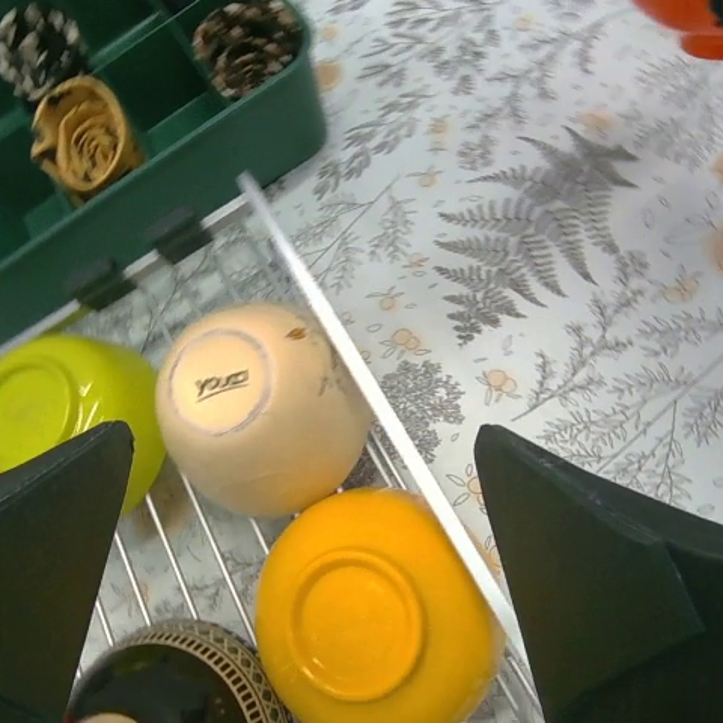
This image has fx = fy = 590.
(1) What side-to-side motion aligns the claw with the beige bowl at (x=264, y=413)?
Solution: Left: 0.017 metres.
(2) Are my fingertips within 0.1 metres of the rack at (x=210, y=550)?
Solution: No.
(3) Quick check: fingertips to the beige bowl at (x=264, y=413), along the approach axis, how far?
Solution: 0.059 metres.
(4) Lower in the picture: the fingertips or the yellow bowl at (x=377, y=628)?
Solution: The yellow bowl at (x=377, y=628).
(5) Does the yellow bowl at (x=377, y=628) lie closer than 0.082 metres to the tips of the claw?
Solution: No.
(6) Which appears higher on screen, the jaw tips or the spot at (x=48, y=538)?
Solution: The jaw tips.
